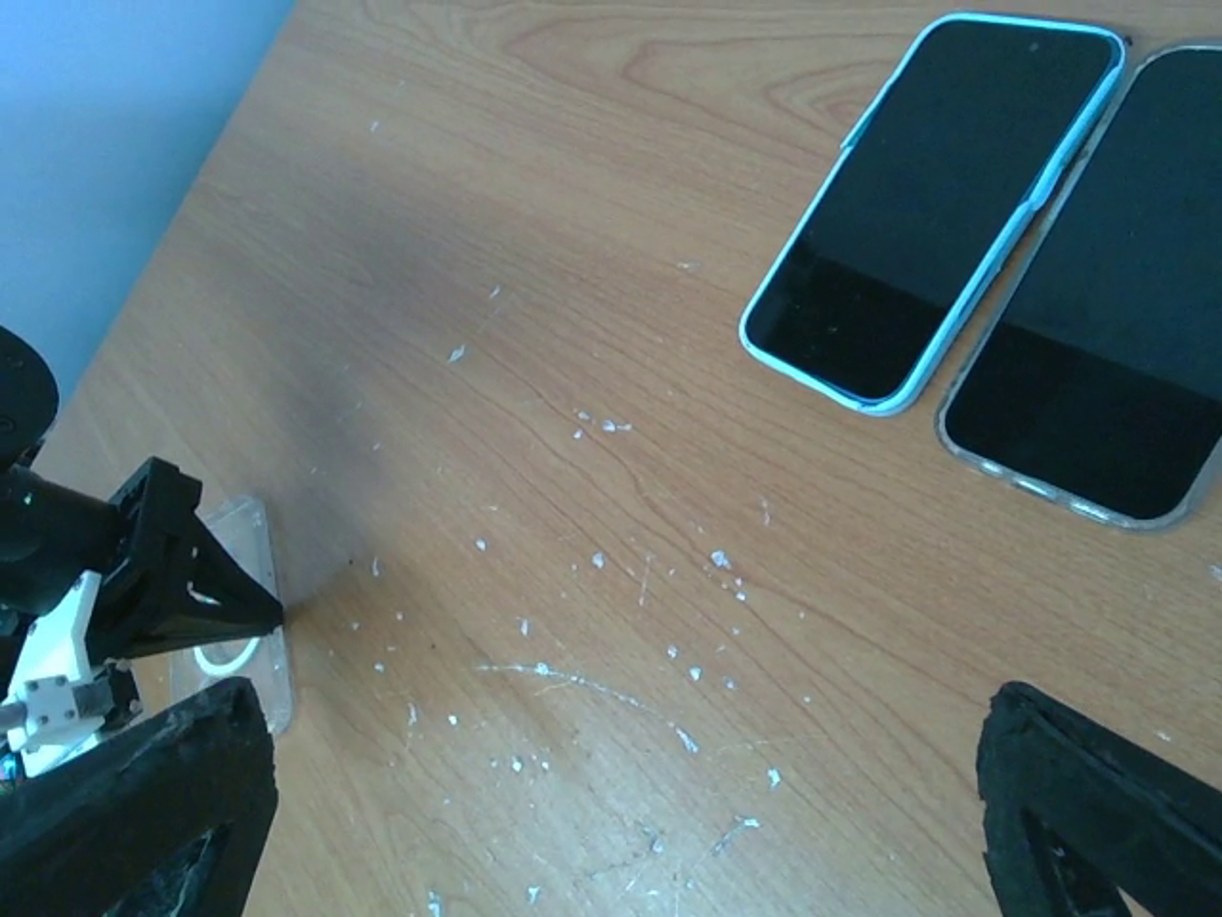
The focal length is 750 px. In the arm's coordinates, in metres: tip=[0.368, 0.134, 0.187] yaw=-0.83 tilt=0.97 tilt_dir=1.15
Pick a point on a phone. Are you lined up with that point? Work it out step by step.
Phone: pixel (974, 128)
Going straight down, the gripper lands at: (905, 730)
Offset right in the image ~ 0.057 m
Offset up in the image ~ 0.201 m
Image right, in the arm's axes = (cos(yaw), sin(yaw)) = (cos(-0.83), sin(-0.83)) = (0.675, -0.738)
Image up, in the arm's axes = (-sin(yaw), cos(yaw)) = (0.738, 0.675)
Move = offset right * image right + offset up * image up = 0.057 * (0.675, -0.738) + 0.201 * (0.738, 0.675) = (0.187, 0.094) m
Target = tip + move = (0.368, 0.134) + (0.187, 0.094) = (0.555, 0.228) m
Length of the move = sqrt(0.187**2 + 0.094**2) = 0.209 m
Lined up (within 0.02 m)? 0.209 >= 0.02, so no
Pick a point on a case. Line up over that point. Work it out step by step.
Case: pixel (1096, 104)
Going straight down, the gripper lands at: (905, 730)
Offset right in the image ~ 0.093 m
Offset up in the image ~ 0.192 m
Image right, in the arm's axes = (cos(yaw), sin(yaw)) = (cos(-0.83), sin(-0.83)) = (0.675, -0.738)
Image up, in the arm's axes = (-sin(yaw), cos(yaw)) = (0.738, 0.675)
Move = offset right * image right + offset up * image up = 0.093 * (0.675, -0.738) + 0.192 * (0.738, 0.675) = (0.204, 0.061) m
Target = tip + move = (0.368, 0.134) + (0.204, 0.061) = (0.572, 0.195) m
Length of the move = sqrt(0.204**2 + 0.061**2) = 0.213 m
Lined up already (within 0.02 m)? 0.213 >= 0.02, so no
